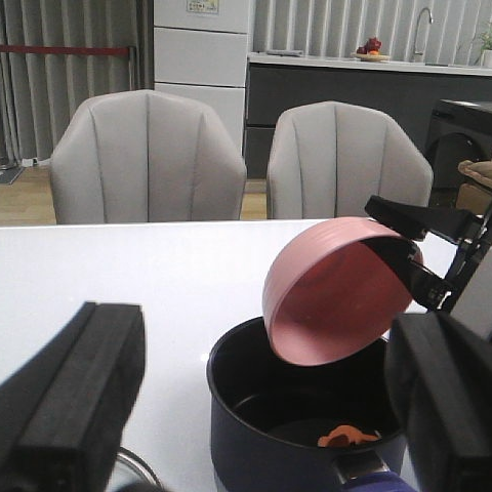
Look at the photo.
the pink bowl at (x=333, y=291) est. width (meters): 0.125
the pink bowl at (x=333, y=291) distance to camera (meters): 0.419
